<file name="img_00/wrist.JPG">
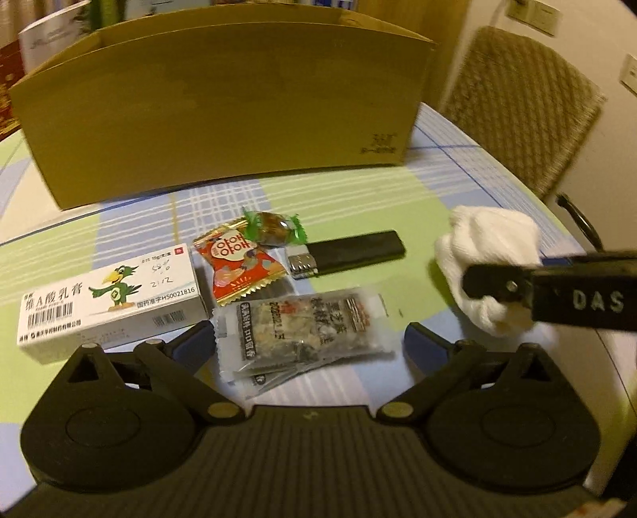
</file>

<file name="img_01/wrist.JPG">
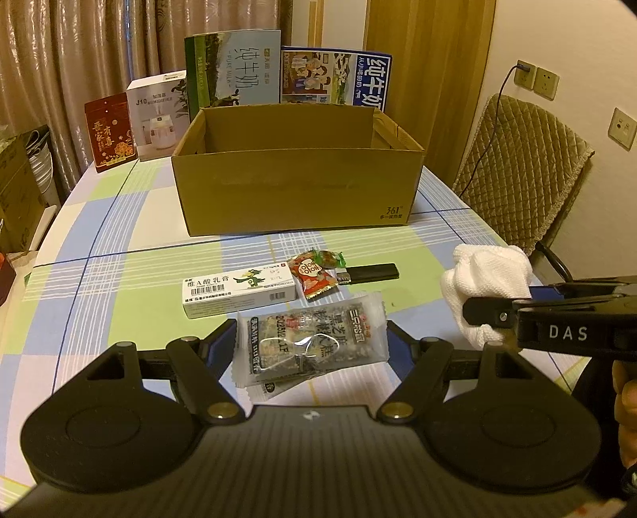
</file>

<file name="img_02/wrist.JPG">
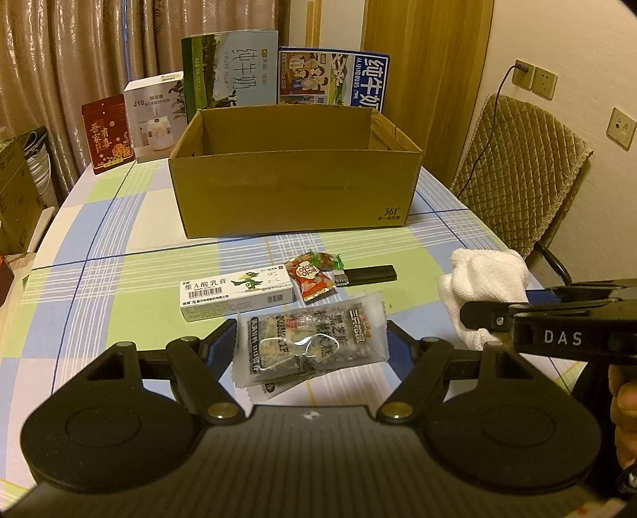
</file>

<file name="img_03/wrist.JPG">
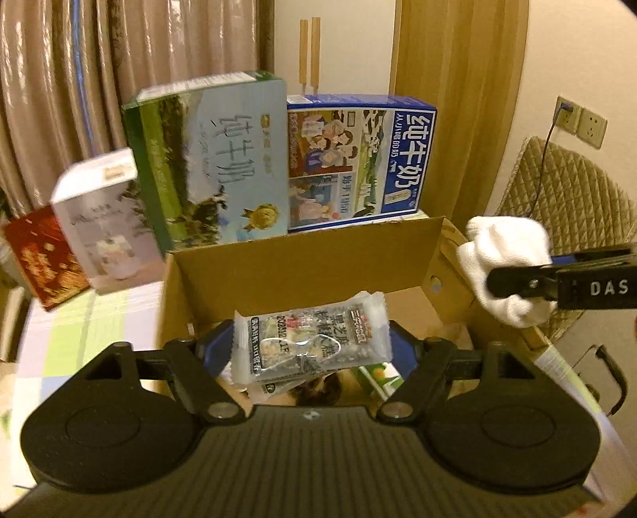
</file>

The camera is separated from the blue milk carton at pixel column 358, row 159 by 0.478 meters.
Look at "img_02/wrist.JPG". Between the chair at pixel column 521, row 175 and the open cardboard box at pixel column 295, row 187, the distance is 0.766 meters.
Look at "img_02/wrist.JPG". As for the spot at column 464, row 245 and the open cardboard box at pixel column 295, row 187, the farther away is the spot at column 464, row 245.
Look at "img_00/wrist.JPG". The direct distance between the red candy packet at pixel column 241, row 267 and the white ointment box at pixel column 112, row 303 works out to 0.077 meters.
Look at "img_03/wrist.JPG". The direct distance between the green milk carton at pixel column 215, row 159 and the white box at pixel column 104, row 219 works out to 0.173 meters.
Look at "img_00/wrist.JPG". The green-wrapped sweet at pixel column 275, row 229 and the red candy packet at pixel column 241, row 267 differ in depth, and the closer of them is the red candy packet.
